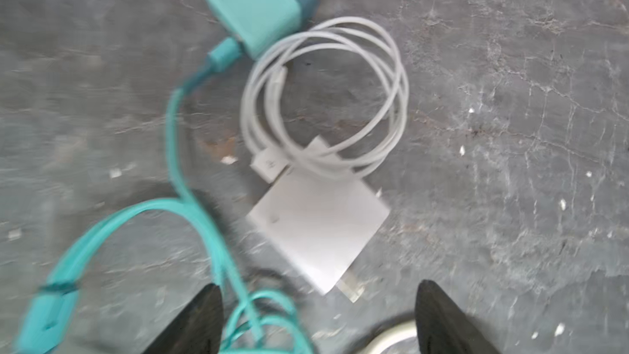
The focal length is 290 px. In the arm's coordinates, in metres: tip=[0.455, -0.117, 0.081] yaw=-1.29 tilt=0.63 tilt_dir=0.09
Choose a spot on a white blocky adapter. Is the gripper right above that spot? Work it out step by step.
White blocky adapter: pixel (319, 228)
Where the gripper would land: (309, 269)
Offset right in the picture ≈ 0.004 m
Offset up in the picture ≈ 0.018 m
Picture right, in the arm's axes = (cos(yaw), sin(yaw)) = (cos(-1.29), sin(-1.29)) = (0.277, -0.961)
Picture up, in the arm's axes = (-sin(yaw), cos(yaw)) = (0.961, 0.277)
Move = offset right × picture right + offset up × picture up = 0.004 × (0.277, -0.961) + 0.018 × (0.961, 0.277) = (0.018, 0.001) m
Goal = tip + move = (0.455, -0.117) + (0.018, 0.001) = (0.473, -0.116) m
Distance to move = √(0.018² + 0.001²) = 0.018 m
Lined up (within 0.02 m)? 0.018 < 0.02, so yes
